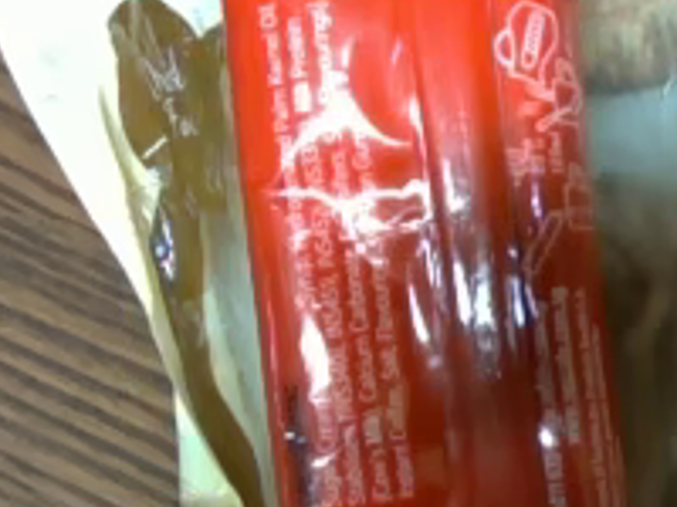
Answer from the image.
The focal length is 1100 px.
The distance between the lens and the spot at (390, 319) is 8.7 cm.
As for the spot at (126, 343) and the spot at (286, 28), the farther away is the spot at (126, 343).
The depth at the spot at (550, 339) is 8.6 cm.
